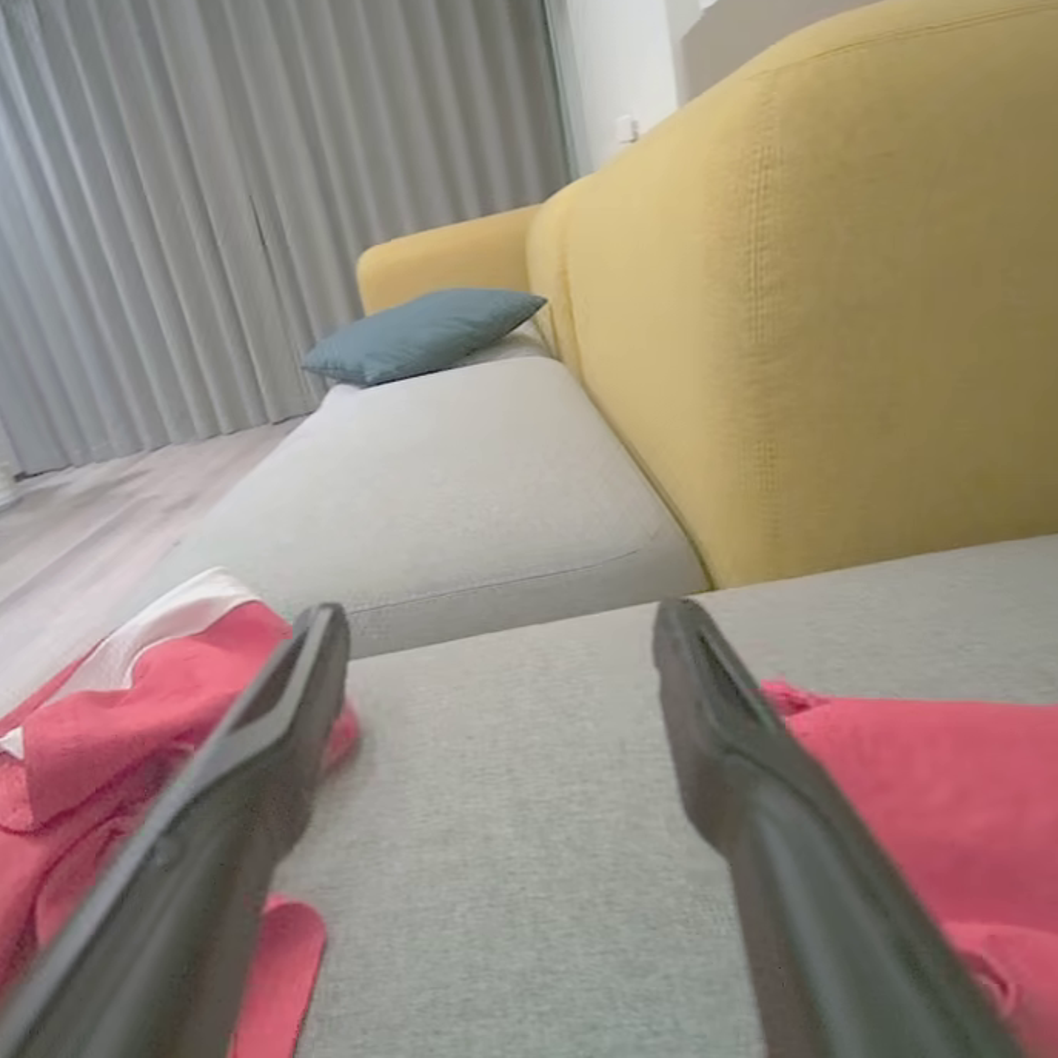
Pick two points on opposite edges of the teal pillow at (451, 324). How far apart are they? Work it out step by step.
Actual span ~ 53.3 cm
Endpoints: (319, 374), (532, 295)
Span in pixels = sqrt((532 - 319)**2 + (374 - 295)**2) = 227 px
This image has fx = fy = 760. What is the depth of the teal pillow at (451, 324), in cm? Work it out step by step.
Distance from the camera = focal length * actual span / span in pixels = 760 * 53.3 / 227 = 178.4 cm
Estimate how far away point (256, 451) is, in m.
3.175
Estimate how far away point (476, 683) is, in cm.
38.7
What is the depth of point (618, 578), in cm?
61.8
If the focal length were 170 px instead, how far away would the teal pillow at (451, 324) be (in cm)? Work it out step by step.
Distance from the camera = focal length * actual span / span in pixels = 170 * 53.3 / 227 = 39.9 cm
